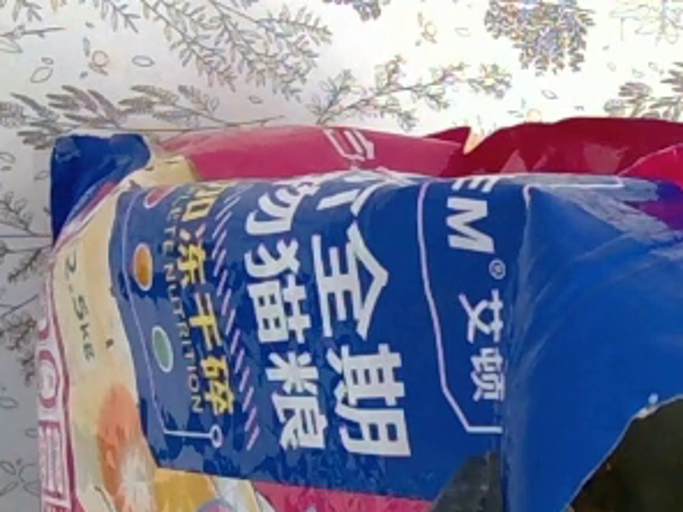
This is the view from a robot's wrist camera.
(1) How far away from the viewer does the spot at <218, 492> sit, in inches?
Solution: Roughly 8.7in from the viewpoint.
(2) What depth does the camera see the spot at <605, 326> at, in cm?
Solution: About 12.6cm.
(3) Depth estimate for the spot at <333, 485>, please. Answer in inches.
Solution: It's about 7.3in away.
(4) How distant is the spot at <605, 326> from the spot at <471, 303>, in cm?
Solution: ~3.2cm
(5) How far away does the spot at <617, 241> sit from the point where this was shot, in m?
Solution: Approximately 0.138m.
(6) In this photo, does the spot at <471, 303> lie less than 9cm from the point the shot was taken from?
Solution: no
